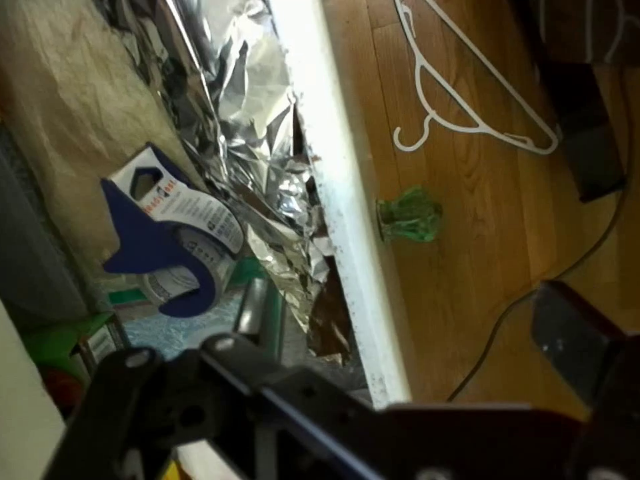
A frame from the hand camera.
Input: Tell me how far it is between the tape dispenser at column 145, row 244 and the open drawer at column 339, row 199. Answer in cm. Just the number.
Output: 11.7
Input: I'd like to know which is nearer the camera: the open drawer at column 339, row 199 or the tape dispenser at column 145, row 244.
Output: open drawer
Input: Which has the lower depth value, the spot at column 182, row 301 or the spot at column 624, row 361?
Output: spot at column 624, row 361
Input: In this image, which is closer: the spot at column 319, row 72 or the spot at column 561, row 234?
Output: spot at column 319, row 72
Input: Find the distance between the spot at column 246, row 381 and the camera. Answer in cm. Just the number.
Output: 9.7
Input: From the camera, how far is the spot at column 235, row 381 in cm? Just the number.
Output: 10.0
